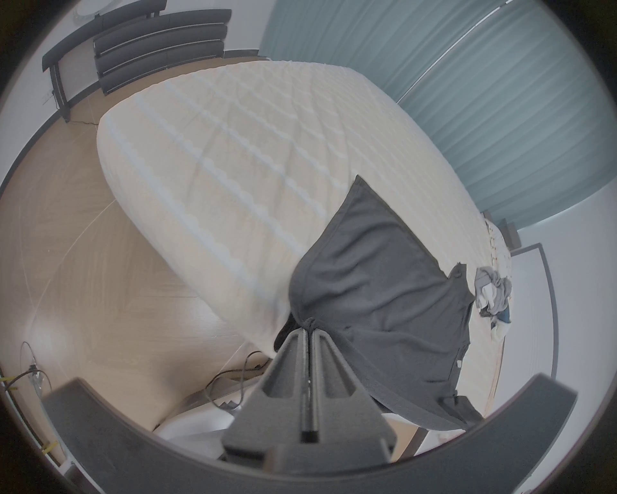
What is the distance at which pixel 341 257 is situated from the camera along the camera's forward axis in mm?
254

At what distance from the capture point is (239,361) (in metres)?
0.49

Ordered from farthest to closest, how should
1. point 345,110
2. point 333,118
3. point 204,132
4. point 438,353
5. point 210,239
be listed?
point 345,110, point 333,118, point 438,353, point 204,132, point 210,239

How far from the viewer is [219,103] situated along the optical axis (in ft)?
0.82

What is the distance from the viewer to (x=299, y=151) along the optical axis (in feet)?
0.96

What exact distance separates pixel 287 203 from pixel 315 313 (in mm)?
165

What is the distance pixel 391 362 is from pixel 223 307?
0.28 metres

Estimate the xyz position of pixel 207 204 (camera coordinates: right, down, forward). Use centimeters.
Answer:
(-13.2, -5.6, 19.6)

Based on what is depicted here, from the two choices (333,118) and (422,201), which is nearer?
(333,118)

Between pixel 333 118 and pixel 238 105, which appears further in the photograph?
pixel 333 118

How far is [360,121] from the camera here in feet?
1.49

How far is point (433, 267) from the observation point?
35.9cm

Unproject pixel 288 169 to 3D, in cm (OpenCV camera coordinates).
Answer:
(-3.2, -13.2, 26.8)

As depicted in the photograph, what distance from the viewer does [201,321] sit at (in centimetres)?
48.2

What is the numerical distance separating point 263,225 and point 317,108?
15.46 inches

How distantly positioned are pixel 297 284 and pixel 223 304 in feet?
0.31

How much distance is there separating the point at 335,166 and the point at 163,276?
639 mm

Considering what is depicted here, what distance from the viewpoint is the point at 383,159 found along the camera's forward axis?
16.67 inches

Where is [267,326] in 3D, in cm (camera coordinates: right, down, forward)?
(-5.0, 9.8, 19.3)

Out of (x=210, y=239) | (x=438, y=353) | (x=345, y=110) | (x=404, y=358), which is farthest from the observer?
(x=345, y=110)

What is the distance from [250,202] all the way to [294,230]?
0.07 metres

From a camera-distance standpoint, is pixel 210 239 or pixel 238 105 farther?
pixel 238 105

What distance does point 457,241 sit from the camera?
51.1 centimetres
